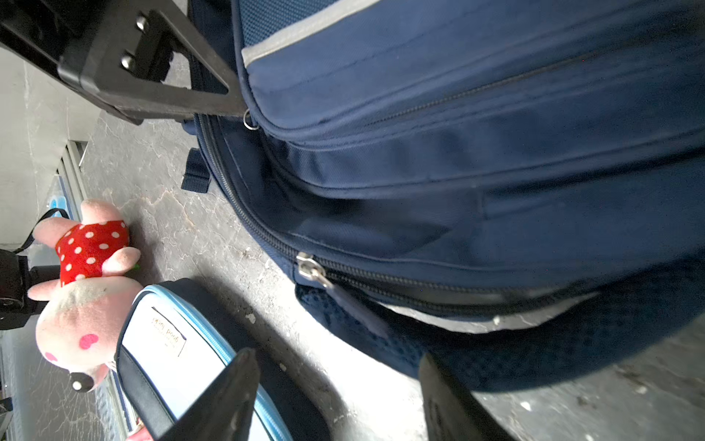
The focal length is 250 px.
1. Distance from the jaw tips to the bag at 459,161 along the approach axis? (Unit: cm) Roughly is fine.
4 centimeters
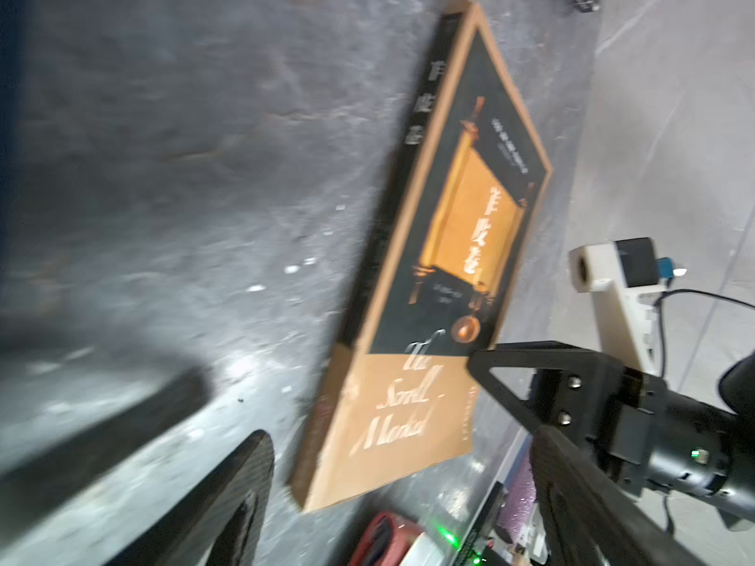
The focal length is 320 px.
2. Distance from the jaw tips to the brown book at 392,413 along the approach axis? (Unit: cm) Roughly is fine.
5 centimeters
